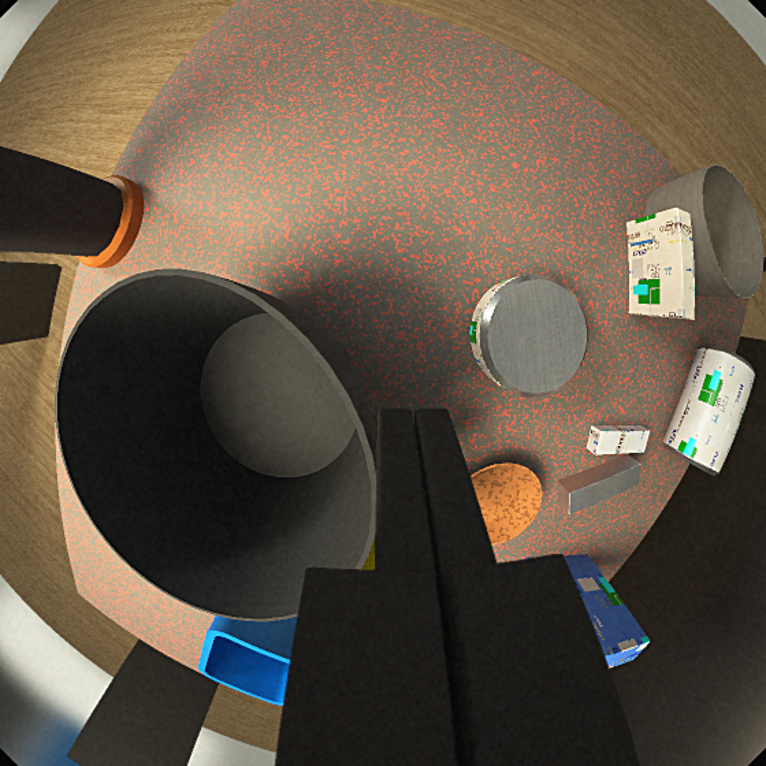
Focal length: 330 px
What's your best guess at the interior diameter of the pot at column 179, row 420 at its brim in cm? 15.9
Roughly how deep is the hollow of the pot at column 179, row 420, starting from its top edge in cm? 13.3
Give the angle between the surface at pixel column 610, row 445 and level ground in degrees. 0
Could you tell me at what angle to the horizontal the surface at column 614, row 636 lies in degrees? 90
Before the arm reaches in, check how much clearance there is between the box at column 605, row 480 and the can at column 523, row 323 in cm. 9.5
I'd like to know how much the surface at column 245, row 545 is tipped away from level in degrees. 84
